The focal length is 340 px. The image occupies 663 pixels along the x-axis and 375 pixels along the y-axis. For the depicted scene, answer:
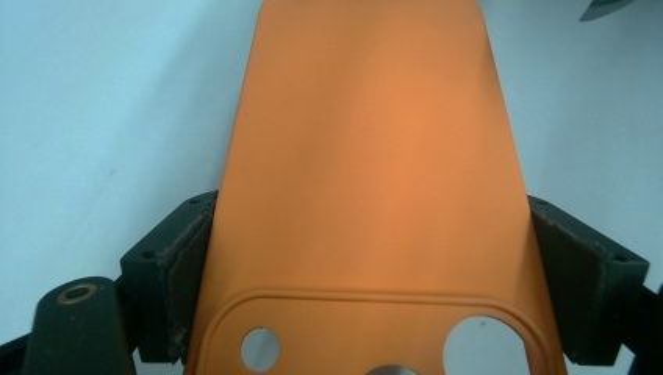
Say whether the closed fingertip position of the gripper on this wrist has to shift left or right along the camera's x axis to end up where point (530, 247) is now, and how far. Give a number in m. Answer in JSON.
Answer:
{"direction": "right", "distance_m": 0.032}

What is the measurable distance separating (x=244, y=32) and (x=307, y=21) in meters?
0.107

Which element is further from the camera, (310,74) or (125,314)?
(310,74)

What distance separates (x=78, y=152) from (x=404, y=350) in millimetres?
173

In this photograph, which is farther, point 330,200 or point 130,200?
point 130,200

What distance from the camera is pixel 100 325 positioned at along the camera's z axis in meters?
0.052

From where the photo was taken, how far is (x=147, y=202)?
152 millimetres

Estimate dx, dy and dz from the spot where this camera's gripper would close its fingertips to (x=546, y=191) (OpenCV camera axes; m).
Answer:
(0.089, -0.006, 0.042)

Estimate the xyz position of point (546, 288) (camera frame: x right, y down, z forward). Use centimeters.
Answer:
(4.3, 2.0, 6.7)

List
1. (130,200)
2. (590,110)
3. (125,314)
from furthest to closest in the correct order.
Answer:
1. (590,110)
2. (130,200)
3. (125,314)

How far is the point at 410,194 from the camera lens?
7.5 centimetres

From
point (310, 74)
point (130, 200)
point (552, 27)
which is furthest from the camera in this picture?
point (552, 27)

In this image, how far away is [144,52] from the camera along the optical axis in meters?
0.185

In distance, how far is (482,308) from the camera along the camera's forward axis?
0.065m

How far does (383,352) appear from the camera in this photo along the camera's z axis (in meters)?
0.061

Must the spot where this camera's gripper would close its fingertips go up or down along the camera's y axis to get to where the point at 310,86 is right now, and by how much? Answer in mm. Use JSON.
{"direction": "up", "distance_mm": 34}

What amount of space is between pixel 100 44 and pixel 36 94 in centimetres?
4.2

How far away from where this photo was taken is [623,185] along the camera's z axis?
0.157 metres

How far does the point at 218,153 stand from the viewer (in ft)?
0.528

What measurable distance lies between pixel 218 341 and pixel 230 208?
1.04 inches

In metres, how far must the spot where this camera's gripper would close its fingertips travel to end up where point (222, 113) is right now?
0.096

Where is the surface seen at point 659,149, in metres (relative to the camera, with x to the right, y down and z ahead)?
(0.160, -0.019, 0.165)

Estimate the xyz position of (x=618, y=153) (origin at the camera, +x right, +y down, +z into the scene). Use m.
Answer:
(0.139, -0.016, 0.163)

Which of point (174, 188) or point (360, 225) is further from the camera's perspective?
point (174, 188)

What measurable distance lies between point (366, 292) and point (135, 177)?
0.135 metres

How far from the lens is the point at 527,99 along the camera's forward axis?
0.175 metres

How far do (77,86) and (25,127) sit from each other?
31mm
